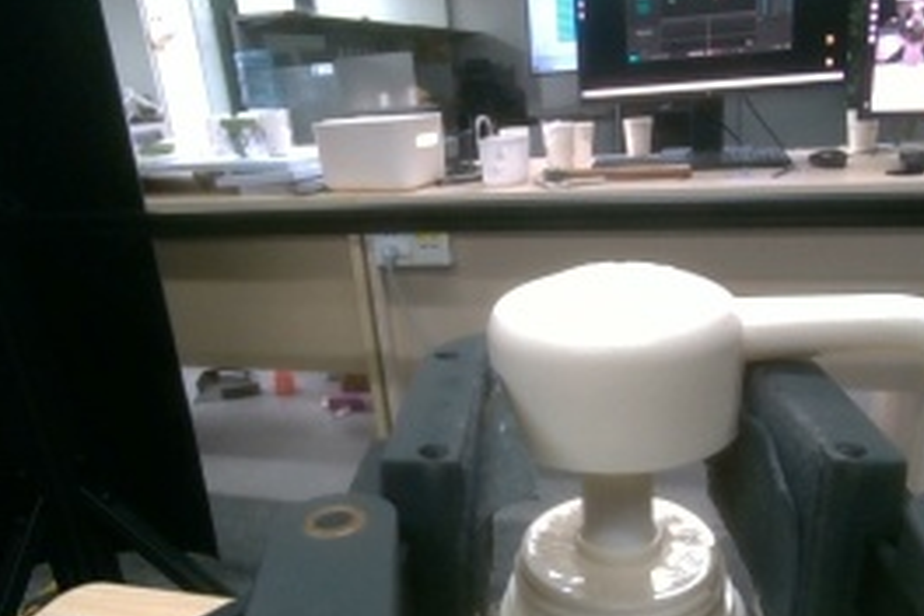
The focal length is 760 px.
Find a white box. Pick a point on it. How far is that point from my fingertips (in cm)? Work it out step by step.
Where the fingertips would meet: pixel (601, 387), depth ≈ 11.2 cm
White box: pixel (379, 152), depth ≈ 158.2 cm
Forward = object depth − fingertip depth = 158.2 − 11.2 = 147.0 cm
Right of the fingertips ≈ -34.4 cm
Down from the fingertips ≈ -40.4 cm
Distance = √(forward² + right² + down²) = √(147.0² + (-34.4)² + (-40.4)²) = 156.3 cm
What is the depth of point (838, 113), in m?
1.860
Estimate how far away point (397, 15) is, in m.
4.120
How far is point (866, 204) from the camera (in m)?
1.007
